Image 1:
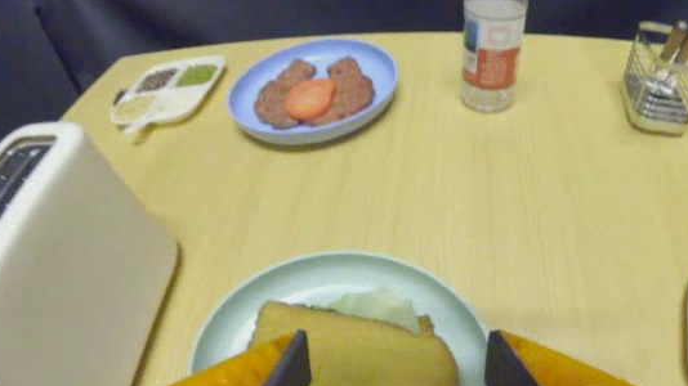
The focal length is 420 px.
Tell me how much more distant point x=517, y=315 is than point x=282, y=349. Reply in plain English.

Estimated 136 millimeters.

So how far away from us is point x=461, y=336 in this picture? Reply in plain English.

About 257 millimeters from the camera.

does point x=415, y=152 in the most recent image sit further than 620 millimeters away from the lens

no

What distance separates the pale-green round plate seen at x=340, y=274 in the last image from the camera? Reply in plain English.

That's 308 millimeters.

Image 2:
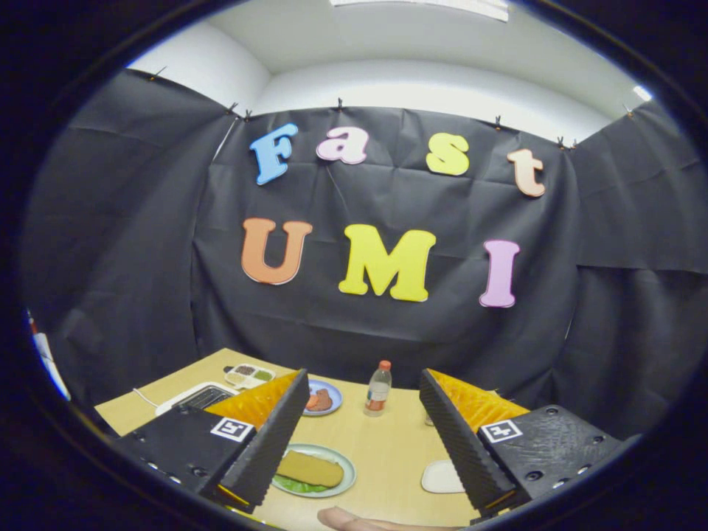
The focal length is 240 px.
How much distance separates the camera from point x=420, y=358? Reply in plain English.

Looks like 886 millimeters.

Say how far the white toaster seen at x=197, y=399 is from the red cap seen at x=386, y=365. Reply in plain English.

About 491 millimeters, straight-line.

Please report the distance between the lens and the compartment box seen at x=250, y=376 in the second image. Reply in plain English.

Depth: 700 millimeters.

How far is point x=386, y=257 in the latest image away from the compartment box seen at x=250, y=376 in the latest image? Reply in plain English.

I'd say 742 millimeters.

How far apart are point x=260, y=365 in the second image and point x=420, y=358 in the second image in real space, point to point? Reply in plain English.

Best guess: 658 millimeters.

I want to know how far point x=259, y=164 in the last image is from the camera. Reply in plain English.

Estimated at 1035 millimeters.

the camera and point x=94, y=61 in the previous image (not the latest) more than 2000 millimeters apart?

no

